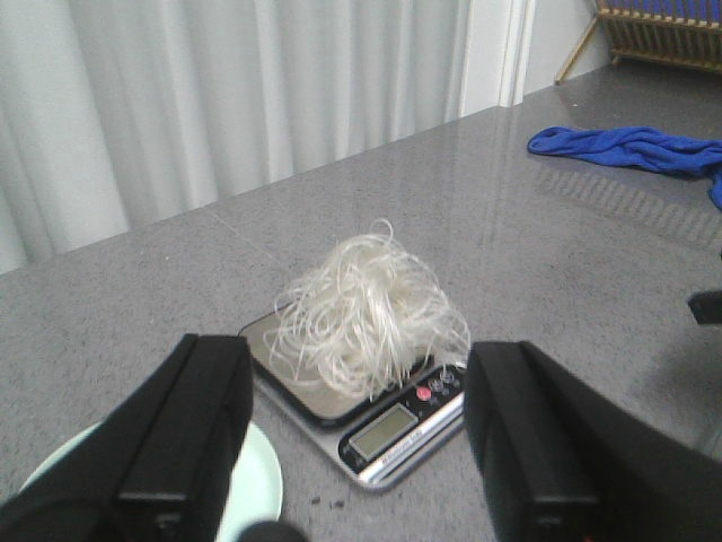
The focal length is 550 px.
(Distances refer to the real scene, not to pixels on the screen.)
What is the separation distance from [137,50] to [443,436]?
1.876 ft

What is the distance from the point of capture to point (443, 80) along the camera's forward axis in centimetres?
104.5

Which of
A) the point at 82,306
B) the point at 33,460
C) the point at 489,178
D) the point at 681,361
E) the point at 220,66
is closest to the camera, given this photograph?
the point at 33,460

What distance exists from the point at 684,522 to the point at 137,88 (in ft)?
2.477

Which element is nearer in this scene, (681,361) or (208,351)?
(208,351)

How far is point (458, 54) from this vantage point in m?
1.036

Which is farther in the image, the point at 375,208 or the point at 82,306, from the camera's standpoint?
the point at 375,208

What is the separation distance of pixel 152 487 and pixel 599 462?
61 mm

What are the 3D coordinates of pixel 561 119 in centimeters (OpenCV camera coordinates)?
(38.4, -24.4, 107.1)

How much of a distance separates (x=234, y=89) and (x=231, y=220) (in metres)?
0.187

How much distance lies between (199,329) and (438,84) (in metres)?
0.688

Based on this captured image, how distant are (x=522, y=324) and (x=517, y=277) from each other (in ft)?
0.276

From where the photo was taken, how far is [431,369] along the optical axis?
0.481 metres

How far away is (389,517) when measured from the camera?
39.0 centimetres

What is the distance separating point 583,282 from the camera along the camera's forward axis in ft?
2.047

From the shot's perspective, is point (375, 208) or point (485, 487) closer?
point (485, 487)

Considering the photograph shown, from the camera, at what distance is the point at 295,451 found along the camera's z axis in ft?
1.435

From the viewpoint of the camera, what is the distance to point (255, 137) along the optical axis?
0.831 m

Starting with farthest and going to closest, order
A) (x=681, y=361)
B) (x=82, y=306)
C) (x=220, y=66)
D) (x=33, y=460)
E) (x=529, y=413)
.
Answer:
(x=220, y=66), (x=82, y=306), (x=681, y=361), (x=33, y=460), (x=529, y=413)

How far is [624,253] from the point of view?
67.4cm

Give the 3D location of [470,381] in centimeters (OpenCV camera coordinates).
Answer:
(2.1, 2.6, 10.9)

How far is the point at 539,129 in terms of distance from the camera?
102.9cm

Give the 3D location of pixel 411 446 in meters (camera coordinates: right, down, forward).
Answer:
(0.037, 0.150, 0.415)
